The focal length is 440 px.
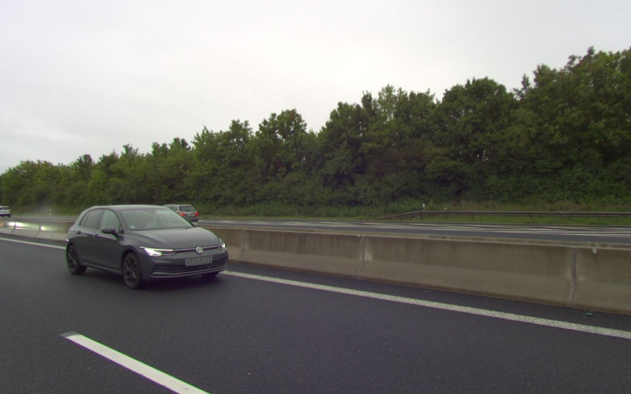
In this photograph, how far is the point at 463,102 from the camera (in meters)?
39.5

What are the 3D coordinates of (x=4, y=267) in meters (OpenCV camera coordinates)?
(-7.62, 1.68, 10.72)

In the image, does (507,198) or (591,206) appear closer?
(591,206)

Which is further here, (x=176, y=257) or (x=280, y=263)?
(x=280, y=263)

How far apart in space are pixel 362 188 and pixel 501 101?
1461cm

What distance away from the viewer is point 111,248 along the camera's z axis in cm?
813

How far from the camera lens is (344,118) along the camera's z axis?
1854 inches

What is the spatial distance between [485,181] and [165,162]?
40.9m

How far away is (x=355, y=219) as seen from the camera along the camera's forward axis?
1522 inches

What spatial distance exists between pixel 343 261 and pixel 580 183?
1253 inches

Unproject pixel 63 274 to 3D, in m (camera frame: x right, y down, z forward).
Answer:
(-5.48, 1.64, 9.54)

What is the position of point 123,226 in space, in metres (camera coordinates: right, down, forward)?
(-4.40, 0.67, 10.07)

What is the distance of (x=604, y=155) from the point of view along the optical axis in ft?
115

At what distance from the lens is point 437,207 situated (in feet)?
126

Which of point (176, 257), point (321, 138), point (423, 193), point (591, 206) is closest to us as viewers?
point (176, 257)

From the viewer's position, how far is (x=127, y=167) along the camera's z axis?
66718mm

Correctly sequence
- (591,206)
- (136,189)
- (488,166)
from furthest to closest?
(136,189) > (488,166) > (591,206)

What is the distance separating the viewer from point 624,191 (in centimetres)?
3190

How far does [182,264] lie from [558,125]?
3389 centimetres

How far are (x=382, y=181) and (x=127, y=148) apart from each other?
48290mm

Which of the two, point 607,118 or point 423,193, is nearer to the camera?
point 607,118

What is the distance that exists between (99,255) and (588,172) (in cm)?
3502

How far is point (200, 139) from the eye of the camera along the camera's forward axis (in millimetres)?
60932
